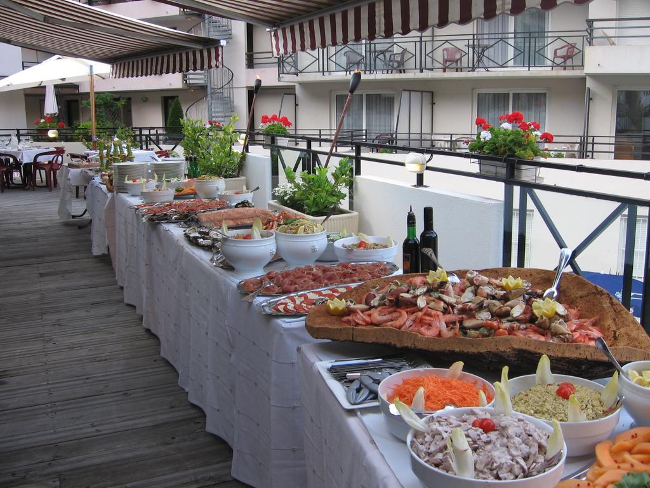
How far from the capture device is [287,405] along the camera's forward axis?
1962mm

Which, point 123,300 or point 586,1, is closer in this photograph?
point 586,1

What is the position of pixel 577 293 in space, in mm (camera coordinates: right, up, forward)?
(635, -125, 1625)

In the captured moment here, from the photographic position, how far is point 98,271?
598cm

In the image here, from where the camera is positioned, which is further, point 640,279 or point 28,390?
point 640,279

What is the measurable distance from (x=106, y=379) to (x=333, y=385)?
2.41 metres

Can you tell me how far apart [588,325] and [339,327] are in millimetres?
575

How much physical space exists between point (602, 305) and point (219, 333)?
1.50 meters

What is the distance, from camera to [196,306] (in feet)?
9.39

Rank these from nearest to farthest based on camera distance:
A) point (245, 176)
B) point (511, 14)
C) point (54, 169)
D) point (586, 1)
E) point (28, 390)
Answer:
point (586, 1)
point (511, 14)
point (28, 390)
point (245, 176)
point (54, 169)

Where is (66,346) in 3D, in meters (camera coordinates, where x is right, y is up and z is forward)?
(-1.61, -0.64, 4.01)

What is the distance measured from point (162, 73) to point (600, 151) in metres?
8.46

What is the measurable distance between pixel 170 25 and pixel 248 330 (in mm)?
23117

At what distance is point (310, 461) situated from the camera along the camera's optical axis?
1.65 meters

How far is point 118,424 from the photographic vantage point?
292cm

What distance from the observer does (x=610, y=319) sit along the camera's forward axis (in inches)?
57.8

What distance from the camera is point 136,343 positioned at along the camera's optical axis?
4.03 metres

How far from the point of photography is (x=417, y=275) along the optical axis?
190 cm

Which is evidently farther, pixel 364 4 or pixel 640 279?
pixel 640 279

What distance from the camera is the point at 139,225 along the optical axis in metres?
4.07

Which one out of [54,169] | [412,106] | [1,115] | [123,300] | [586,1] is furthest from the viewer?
[1,115]

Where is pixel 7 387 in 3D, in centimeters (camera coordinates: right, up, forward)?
(-166, -75, 338)

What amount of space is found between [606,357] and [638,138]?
14.9m
